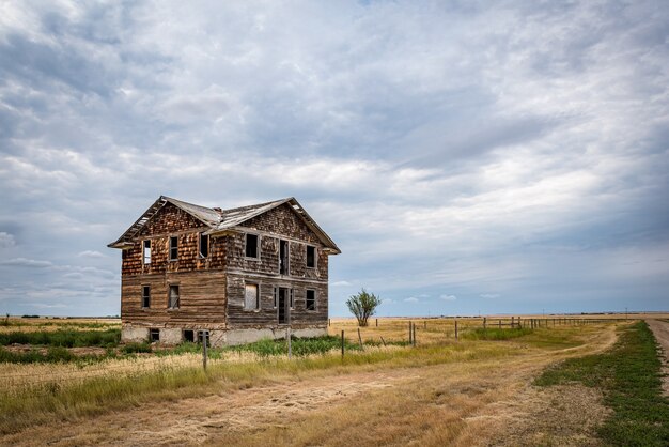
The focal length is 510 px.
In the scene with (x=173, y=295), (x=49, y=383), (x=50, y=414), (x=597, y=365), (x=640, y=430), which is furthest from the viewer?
(x=173, y=295)

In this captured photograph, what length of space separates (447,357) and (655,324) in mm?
54349

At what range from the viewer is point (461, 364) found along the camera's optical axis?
1908cm

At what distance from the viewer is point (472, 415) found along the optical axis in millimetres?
9961

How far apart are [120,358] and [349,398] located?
45.2 feet

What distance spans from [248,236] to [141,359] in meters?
11.8

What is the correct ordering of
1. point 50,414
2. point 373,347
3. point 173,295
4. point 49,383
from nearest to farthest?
point 50,414, point 49,383, point 373,347, point 173,295

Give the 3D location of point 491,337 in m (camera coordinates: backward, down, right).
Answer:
(-34.09, 7.66, 10.54)

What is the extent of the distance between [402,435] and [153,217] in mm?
27584

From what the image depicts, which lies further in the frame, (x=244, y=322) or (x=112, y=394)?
(x=244, y=322)

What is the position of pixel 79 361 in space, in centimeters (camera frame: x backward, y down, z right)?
(-2039, 557, -1026)

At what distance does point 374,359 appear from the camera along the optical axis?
1970 centimetres

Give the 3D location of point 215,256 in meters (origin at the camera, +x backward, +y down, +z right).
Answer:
(-28.73, 1.85, -6.76)

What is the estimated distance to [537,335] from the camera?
39.7 m

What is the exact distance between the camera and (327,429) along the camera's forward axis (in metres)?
9.05

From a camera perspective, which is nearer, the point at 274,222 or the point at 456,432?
the point at 456,432

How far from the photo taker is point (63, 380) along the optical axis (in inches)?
544

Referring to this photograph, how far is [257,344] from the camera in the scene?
2705 centimetres

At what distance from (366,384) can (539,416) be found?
222 inches

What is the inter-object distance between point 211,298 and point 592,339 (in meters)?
26.3

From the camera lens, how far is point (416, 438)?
8.38 m

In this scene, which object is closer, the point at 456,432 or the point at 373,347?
the point at 456,432

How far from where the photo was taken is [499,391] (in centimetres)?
1238
